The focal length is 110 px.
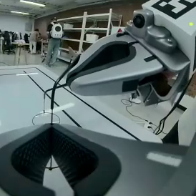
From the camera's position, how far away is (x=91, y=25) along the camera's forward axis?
361.2 centimetres

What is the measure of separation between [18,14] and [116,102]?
567.6 cm

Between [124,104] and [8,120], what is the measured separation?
2207mm

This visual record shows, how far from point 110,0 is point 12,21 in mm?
4519

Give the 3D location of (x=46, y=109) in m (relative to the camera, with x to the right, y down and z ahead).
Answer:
(-0.114, 0.031, 0.229)

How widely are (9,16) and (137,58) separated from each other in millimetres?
6029

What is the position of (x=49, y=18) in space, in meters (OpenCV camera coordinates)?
(-2.115, -3.880, 3.971)

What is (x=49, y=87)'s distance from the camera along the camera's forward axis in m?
0.321

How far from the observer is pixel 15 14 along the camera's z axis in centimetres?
299.2

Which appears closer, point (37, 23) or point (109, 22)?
point (109, 22)

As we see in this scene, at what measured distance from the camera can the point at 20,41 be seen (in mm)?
2376

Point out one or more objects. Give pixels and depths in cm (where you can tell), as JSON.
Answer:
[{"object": "white desk", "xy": [3, 93], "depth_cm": 21.0}, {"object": "thin black wire-framed glasses", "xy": [45, 119]}]

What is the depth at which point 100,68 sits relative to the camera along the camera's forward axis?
12.2cm

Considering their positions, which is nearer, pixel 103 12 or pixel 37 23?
pixel 103 12

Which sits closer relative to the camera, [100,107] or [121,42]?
[121,42]

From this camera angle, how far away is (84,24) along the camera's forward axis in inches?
122.53

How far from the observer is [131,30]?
0.144m

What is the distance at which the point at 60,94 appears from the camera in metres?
0.307
